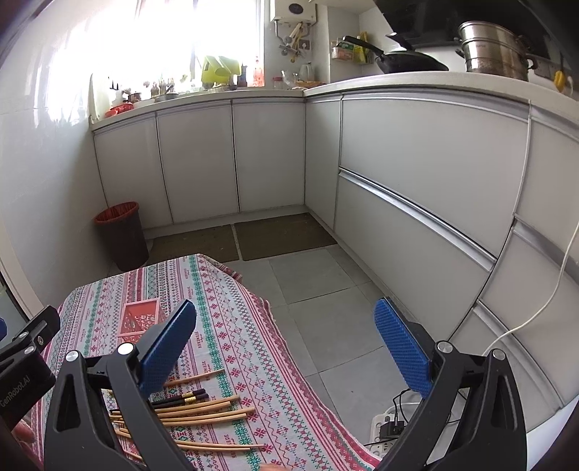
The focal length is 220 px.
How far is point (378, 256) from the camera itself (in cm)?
75.0

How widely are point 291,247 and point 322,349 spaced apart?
58.4 cm

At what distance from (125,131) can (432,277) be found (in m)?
1.425

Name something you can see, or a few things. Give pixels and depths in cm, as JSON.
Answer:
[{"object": "holder", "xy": [139, 317], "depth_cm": 31.9}, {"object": "bamboo chopsticks", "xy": [206, 417], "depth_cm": 24.0}]

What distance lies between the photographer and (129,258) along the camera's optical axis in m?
0.919

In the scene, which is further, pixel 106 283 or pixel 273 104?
pixel 273 104

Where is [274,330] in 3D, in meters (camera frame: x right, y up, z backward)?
(-0.022, -0.180, -0.420)

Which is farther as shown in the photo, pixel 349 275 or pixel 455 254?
pixel 349 275

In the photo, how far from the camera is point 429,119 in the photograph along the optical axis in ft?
1.349

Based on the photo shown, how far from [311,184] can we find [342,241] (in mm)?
384

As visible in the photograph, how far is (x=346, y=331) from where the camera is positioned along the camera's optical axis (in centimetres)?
67.7

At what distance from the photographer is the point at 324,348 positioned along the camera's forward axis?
0.625 metres

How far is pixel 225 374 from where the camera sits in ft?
1.028

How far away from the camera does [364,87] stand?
0.578 meters

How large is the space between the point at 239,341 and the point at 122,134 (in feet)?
3.758

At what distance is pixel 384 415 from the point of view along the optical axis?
0.390m

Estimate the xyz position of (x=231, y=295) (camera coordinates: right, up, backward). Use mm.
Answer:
(-124, -124, -487)

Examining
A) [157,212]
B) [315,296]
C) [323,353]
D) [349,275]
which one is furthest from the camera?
[157,212]
